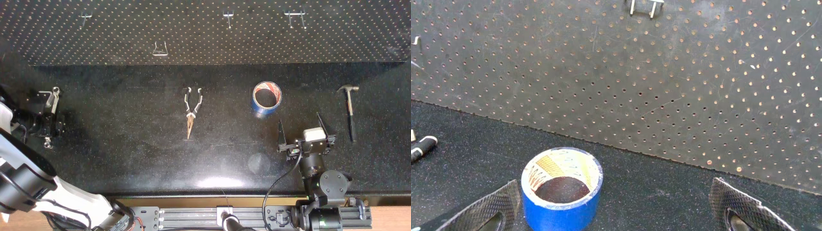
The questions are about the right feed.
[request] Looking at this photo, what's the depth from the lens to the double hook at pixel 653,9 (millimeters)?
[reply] I'd estimate 281 mm.
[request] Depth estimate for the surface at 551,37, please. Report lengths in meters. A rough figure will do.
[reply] Approximately 0.32 m.
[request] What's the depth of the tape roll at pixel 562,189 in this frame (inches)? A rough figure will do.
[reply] I'd say 11 in.
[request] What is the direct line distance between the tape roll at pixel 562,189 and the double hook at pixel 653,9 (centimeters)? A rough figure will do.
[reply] It's about 27 cm.
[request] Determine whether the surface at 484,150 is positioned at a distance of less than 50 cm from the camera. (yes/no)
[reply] Yes.
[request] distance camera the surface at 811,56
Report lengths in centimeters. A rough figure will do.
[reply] It's roughly 29 cm from the lens.
